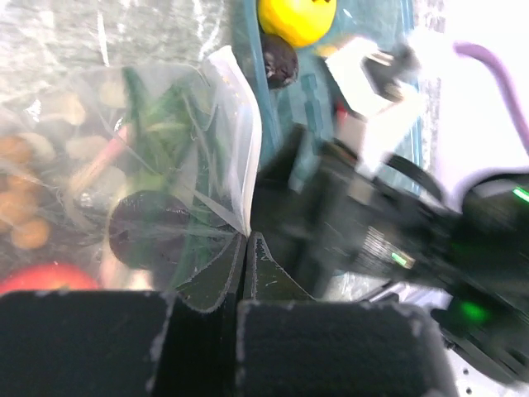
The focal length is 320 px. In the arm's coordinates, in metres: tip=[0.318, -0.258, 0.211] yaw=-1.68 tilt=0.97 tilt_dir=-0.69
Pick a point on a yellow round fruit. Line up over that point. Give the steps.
Yellow round fruit: at (300, 21)
Where the gripper would land: (127, 198)
Gap right in the picture ≈ 0.153 m
Gap up in the picture ≈ 0.176 m
Picture right, in the arm's axes = (cos(yaw), sin(yaw)) = (cos(-1.68), sin(-1.68)) = (-0.109, -0.994)
Picture up, in the arm's axes = (-sin(yaw), cos(yaw)) = (0.994, -0.109)
Move = gap right × picture right + gap up × picture up = 0.153 × (-0.109, -0.994) + 0.176 × (0.994, -0.109) = (0.158, -0.171) m
Target = tip + move = (0.318, -0.258) + (0.158, -0.171) = (0.476, -0.429) m
Distance to move = √(0.158² + (-0.171)²) = 0.233 m
Already lined up (within 0.02 m)? 0.233 ≥ 0.02, so no
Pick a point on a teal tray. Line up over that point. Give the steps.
Teal tray: at (306, 102)
Where the gripper would land: (127, 198)
Gap right in the picture ≈ 0.222 m
Gap up in the picture ≈ 0.111 m
Picture right, in the arm's axes = (cos(yaw), sin(yaw)) = (cos(-1.68), sin(-1.68)) = (-0.109, -0.994)
Picture up, in the arm's axes = (-sin(yaw), cos(yaw)) = (0.994, -0.109)
Move = gap right × picture right + gap up × picture up = 0.222 × (-0.109, -0.994) + 0.111 × (0.994, -0.109) = (0.086, -0.233) m
Target = tip + move = (0.318, -0.258) + (0.086, -0.233) = (0.404, -0.491) m
Distance to move = √(0.086² + (-0.233)²) = 0.248 m
Already lined up (within 0.02 m)? 0.248 ≥ 0.02, so no
